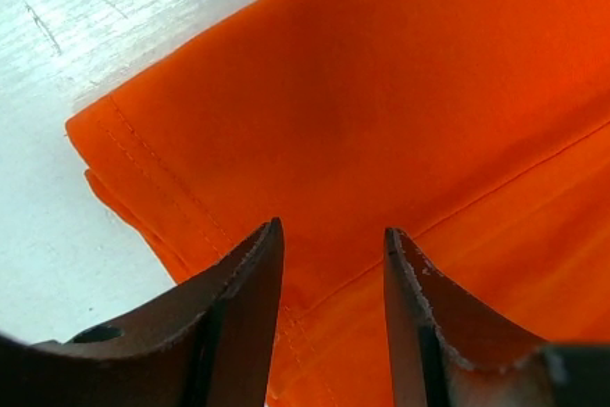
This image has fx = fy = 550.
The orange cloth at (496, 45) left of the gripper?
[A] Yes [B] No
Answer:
[B]
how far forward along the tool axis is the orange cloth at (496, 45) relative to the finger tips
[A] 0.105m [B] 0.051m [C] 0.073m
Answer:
[C]
